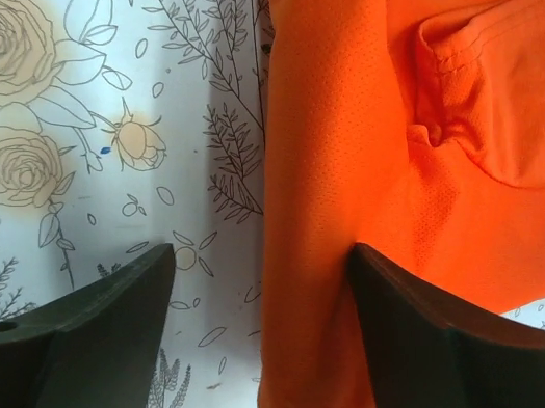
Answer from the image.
Please report the distance between the lens and pixel column 327, row 206. Use m.
Answer: approx. 0.125 m
More than 0.2 m between the camera and pixel column 75, row 27?
Answer: nope
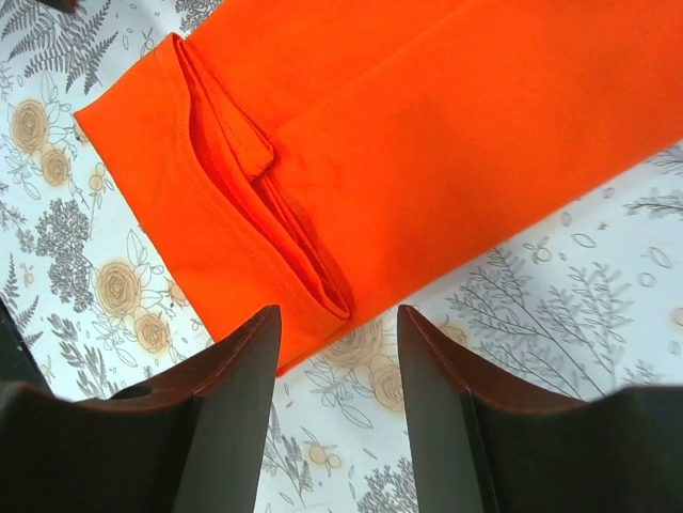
Please report the distance between the lens and pixel column 423, row 333. Use m.
Answer: approx. 0.112 m
More than 0.28 m between the camera and pixel column 369, row 268?
Answer: nope
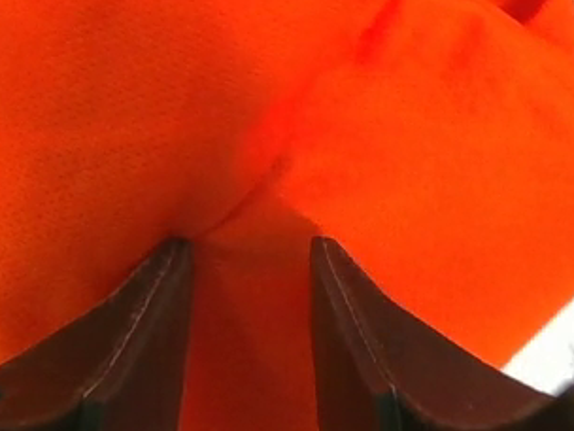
Please report the distance between the lens and pixel column 133, row 191. Use m.
Answer: approx. 0.138 m
More than 0.06 m between the camera and pixel column 138, row 282?
Answer: yep
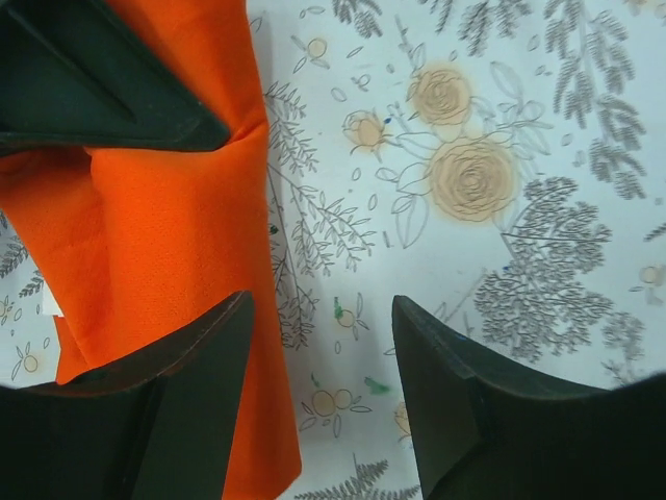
Please report the distance between the lens and pixel column 484, row 153. Use m.
Answer: approx. 0.190 m
More than 0.1 m between the camera and pixel column 339, row 23?
Answer: yep
